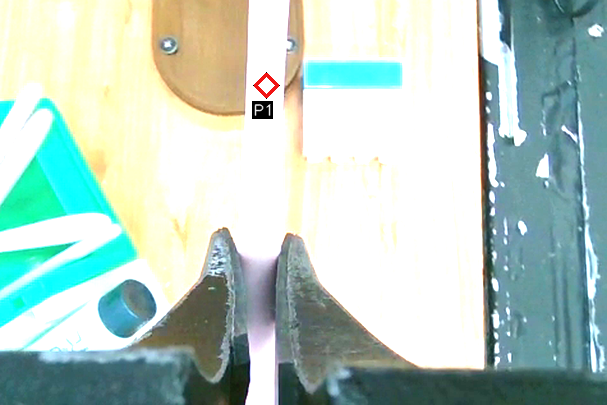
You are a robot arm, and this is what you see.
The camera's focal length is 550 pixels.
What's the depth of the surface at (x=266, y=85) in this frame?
Around 0.099 m
